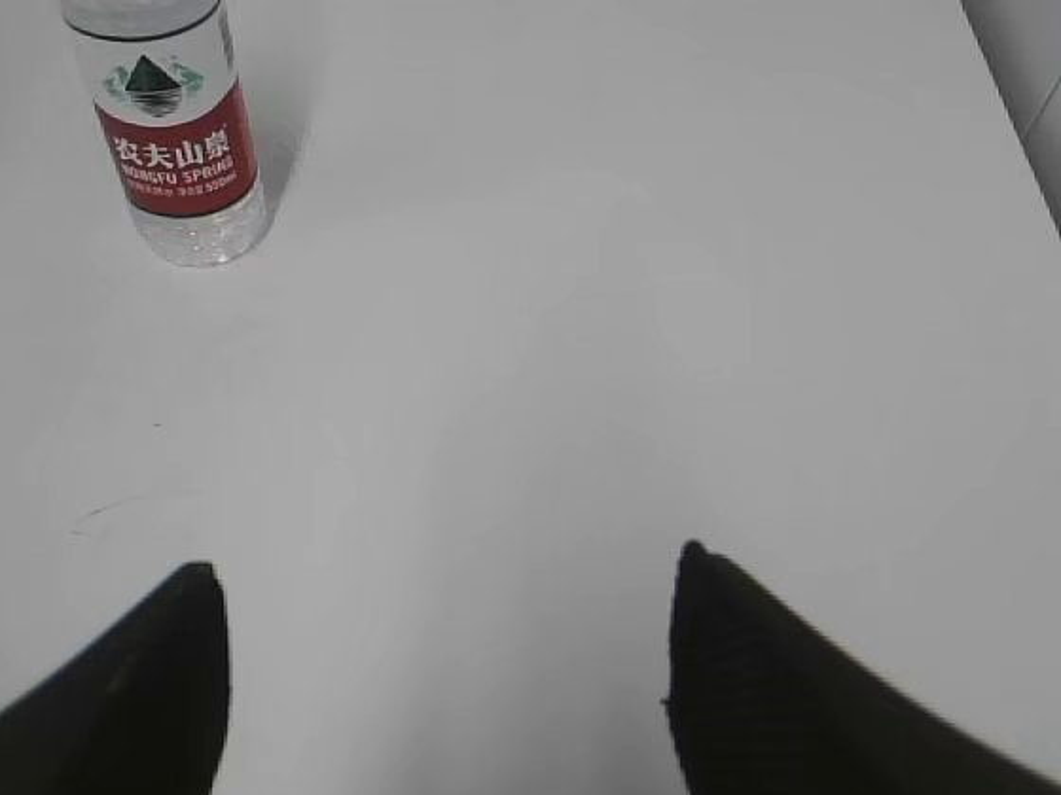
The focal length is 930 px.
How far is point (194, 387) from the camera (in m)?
0.421
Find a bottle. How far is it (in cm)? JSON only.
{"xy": [175, 137], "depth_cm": 38.7}
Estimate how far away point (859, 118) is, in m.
0.538
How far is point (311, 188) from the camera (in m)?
0.495
